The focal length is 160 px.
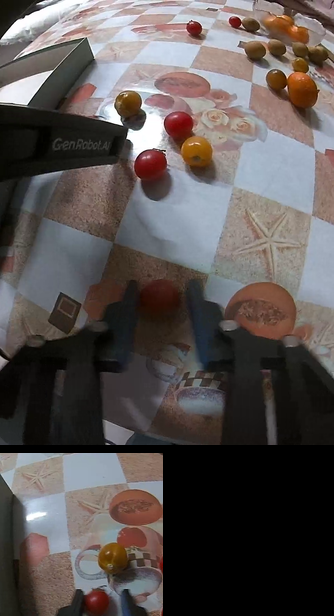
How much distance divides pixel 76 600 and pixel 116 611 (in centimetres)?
3.7

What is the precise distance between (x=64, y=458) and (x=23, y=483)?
0.06m

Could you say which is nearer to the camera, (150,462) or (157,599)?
(157,599)

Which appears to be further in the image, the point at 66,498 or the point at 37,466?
the point at 37,466

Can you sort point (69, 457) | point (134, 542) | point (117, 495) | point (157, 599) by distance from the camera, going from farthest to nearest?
point (69, 457) > point (117, 495) > point (134, 542) > point (157, 599)

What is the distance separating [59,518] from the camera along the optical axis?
0.15m

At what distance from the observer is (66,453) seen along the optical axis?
19.2cm

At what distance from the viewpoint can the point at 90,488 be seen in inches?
6.47

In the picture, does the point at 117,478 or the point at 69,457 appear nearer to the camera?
the point at 117,478

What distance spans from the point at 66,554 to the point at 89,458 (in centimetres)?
12.1

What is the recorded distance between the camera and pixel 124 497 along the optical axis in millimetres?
156

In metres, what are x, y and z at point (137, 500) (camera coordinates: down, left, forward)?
(-0.035, -0.054, 0.153)

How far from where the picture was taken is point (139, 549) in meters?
0.13

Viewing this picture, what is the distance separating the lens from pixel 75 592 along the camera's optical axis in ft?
0.37

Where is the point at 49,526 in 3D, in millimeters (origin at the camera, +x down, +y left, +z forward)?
(-8, 31, 153)

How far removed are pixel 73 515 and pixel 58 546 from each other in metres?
0.03

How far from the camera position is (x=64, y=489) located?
168 millimetres

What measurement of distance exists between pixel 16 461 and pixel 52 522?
12.3 centimetres

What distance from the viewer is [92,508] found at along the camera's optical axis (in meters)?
0.15

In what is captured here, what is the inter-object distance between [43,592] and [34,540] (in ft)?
0.16

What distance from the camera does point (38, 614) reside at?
0.12 metres

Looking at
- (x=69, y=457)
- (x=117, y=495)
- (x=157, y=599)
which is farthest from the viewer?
(x=69, y=457)

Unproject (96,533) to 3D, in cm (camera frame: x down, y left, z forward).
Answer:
(-0.1, -1.3, 14.4)
